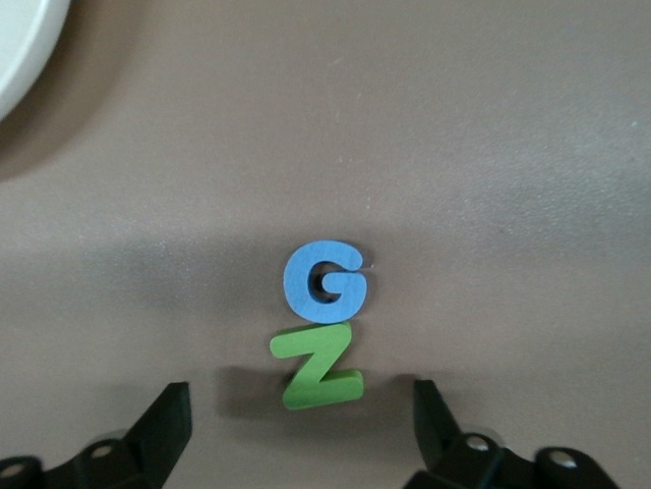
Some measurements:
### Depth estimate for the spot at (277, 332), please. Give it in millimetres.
157

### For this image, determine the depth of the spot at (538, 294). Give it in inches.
5.7

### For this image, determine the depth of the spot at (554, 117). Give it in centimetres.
14.2

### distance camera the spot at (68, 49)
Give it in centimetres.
16.4

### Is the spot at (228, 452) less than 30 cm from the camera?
yes

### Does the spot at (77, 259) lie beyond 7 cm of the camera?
yes

